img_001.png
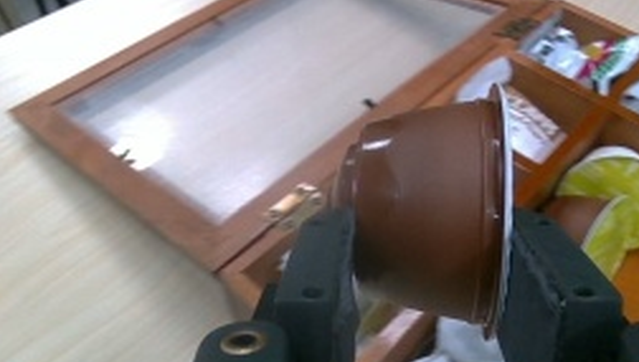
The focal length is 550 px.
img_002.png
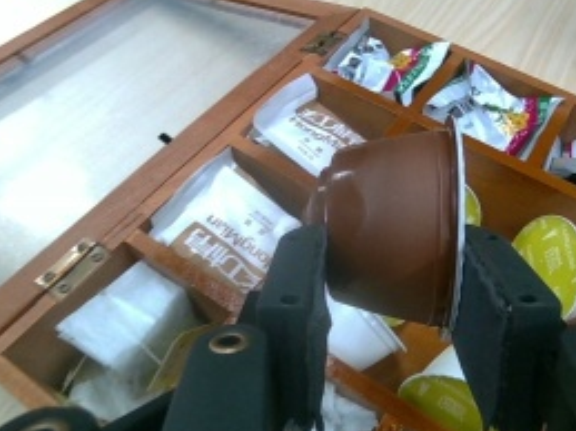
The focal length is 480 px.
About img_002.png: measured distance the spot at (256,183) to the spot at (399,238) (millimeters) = 140
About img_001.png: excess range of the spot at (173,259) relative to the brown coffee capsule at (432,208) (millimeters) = 179
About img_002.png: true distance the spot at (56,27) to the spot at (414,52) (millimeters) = 237
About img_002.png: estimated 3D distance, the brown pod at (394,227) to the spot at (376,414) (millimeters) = 91
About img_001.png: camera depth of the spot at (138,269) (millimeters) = 271
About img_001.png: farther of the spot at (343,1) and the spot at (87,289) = spot at (343,1)
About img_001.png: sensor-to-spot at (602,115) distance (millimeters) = 257
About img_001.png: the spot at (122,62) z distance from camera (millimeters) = 349
